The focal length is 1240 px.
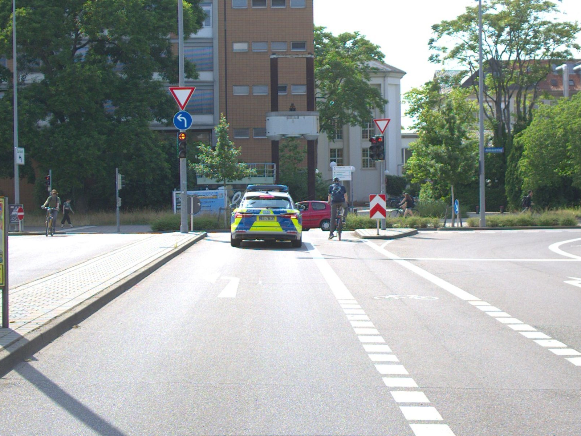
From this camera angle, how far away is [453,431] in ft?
27.2

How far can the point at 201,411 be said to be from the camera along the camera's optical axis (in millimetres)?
8790

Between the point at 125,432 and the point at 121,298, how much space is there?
28.6 ft

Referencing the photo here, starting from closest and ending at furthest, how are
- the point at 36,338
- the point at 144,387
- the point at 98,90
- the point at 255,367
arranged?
the point at 144,387 → the point at 255,367 → the point at 36,338 → the point at 98,90

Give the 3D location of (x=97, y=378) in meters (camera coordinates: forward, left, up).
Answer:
(10.13, 1.58, -1.30)

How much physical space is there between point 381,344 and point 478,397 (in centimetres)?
308

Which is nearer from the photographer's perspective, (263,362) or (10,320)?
(263,362)

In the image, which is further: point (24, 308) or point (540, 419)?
point (24, 308)

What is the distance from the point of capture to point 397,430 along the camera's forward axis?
8.14 meters

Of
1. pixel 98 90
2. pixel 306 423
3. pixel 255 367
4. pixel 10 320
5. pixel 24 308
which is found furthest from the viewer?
pixel 98 90

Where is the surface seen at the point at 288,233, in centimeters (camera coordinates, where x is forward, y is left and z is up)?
(3174, 4, -39)

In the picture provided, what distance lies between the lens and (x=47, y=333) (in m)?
11.9

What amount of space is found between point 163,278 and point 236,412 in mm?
12127

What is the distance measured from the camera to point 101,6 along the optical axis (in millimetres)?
77584

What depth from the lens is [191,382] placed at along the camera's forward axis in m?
9.97

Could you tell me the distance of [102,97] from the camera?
7654cm

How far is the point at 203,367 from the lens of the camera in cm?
1076

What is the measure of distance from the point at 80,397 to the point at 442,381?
9.88 ft

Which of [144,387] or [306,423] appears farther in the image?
[144,387]

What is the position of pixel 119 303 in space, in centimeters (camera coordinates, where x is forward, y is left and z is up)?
(1626, 224, -111)

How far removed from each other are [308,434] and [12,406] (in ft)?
7.32

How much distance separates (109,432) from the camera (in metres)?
7.84

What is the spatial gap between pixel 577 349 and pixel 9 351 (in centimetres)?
564
